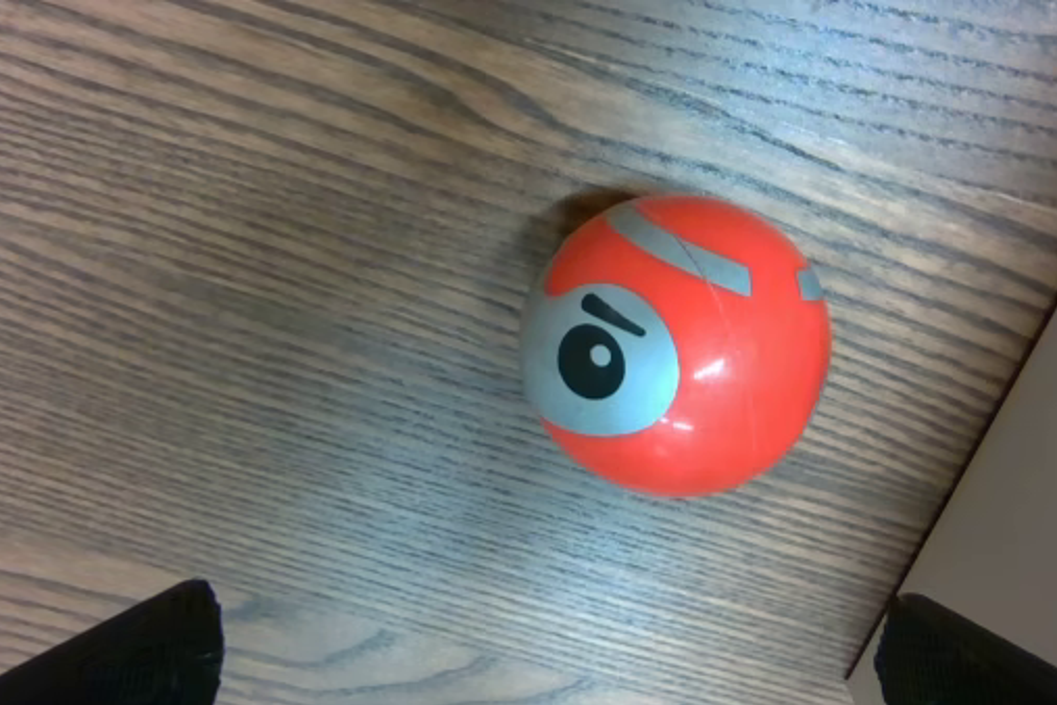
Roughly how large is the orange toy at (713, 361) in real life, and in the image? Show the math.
Physical size ≈ 5.3 cm
Opposite edges: (542, 276), (812, 411)
Apparent size = √((812 - 542)² + (411 - 276)²) = 302 px
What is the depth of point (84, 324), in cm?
16.8
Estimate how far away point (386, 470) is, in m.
0.181
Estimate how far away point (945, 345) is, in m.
0.163
